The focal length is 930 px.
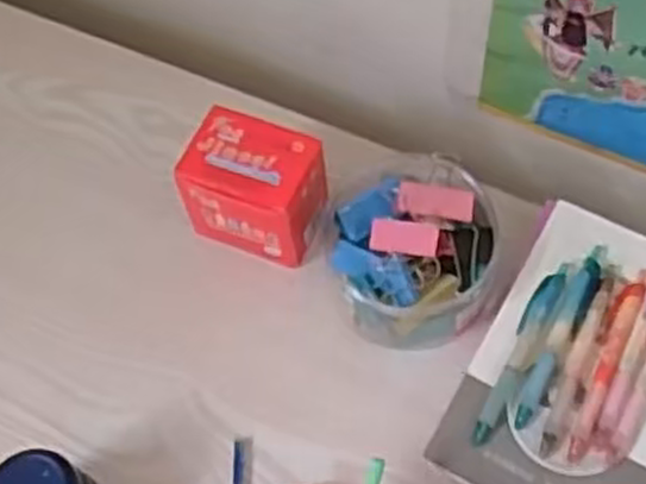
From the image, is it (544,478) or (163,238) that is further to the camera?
(163,238)

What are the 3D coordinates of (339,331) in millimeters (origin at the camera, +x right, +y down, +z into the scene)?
(12, 62, 653)

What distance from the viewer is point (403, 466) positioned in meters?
0.603

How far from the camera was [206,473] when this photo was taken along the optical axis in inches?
24.16

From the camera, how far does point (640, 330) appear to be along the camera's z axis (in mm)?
595

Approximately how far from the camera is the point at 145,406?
2.091 feet

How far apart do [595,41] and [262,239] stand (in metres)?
0.263

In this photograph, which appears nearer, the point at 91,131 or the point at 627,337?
the point at 627,337

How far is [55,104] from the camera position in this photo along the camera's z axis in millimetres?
755

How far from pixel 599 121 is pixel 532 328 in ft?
0.573

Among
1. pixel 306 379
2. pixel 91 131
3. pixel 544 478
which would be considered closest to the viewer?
pixel 544 478

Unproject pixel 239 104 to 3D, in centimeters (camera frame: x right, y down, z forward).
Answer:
(-6.5, -10.9, 73.9)

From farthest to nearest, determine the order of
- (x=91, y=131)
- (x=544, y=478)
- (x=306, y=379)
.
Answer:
(x=91, y=131) > (x=306, y=379) > (x=544, y=478)

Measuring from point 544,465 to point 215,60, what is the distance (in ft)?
1.573

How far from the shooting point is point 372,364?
63.8cm

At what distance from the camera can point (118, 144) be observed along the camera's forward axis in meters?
0.731

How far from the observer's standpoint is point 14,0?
2.795ft

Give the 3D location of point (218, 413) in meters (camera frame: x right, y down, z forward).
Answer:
(-0.070, 0.115, 0.633)

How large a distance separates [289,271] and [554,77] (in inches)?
9.23

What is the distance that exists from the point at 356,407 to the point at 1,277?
0.275 m

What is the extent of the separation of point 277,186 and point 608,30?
237 millimetres

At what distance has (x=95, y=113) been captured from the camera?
748mm

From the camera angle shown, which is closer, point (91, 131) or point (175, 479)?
point (175, 479)
